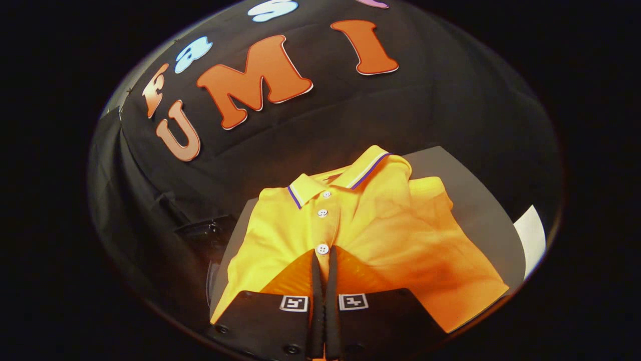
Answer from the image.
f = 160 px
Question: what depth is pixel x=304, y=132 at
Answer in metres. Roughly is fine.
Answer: 0.54m

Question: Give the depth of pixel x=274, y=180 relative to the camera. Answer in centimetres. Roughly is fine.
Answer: 70cm

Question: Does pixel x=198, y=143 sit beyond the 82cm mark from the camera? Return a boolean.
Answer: false

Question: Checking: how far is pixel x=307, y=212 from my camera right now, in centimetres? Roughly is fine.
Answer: 21cm

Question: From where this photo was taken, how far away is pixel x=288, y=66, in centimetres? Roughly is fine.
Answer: 36cm

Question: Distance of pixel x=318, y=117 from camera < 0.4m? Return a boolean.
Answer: false

